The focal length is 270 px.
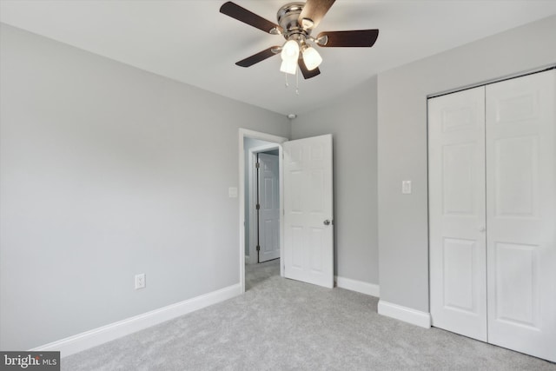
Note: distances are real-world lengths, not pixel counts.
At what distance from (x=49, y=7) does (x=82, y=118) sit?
2.55 feet

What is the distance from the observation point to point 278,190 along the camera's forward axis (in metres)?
5.16

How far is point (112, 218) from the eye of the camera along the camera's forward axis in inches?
91.9

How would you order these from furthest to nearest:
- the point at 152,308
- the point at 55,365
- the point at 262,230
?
the point at 262,230, the point at 152,308, the point at 55,365

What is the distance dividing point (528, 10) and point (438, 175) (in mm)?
1267

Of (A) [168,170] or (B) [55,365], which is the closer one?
(B) [55,365]

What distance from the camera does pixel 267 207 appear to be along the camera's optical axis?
4.91m

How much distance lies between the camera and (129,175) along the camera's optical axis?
8.06 feet

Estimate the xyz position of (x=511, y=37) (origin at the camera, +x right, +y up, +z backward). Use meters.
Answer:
(1.77, 1.12, -2.02)

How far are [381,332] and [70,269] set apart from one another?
2.65 metres

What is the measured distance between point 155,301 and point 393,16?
3.15 meters

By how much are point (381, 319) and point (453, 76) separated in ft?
7.60

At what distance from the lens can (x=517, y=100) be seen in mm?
2027

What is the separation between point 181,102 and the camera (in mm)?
2854

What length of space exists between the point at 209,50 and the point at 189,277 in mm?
2254

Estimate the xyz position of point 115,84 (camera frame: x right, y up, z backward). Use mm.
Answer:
(-1461, 904, -2381)

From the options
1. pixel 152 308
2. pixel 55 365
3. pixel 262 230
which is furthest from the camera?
pixel 262 230

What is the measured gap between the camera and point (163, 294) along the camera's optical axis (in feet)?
8.72

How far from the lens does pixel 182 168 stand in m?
2.85

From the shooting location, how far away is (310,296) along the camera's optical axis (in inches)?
125

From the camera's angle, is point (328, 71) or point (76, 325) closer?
point (76, 325)

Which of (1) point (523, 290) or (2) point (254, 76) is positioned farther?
(2) point (254, 76)

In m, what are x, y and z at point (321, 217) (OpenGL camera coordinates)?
(0.58, -0.43, -3.53)
